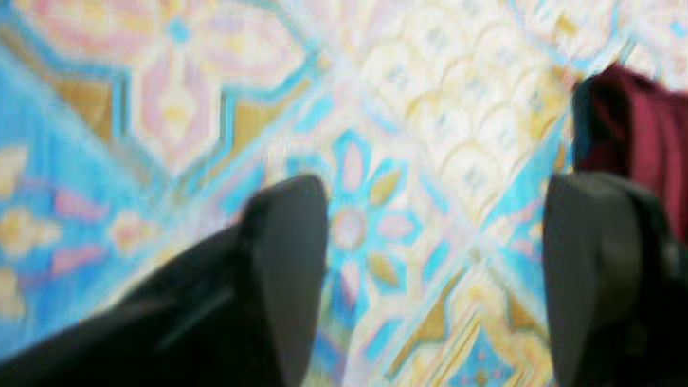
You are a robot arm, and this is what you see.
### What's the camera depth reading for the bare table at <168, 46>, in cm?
19.1cm.

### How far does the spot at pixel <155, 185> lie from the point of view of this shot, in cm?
Somewhere near 18.3cm.

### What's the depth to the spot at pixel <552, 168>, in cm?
It's 24.7cm away.

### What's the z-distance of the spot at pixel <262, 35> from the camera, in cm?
Roughly 20.3cm.

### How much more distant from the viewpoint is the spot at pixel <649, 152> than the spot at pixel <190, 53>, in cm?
I'd say 4.4cm.

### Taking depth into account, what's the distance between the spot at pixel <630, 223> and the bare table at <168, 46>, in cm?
About 16.3cm, straight-line.

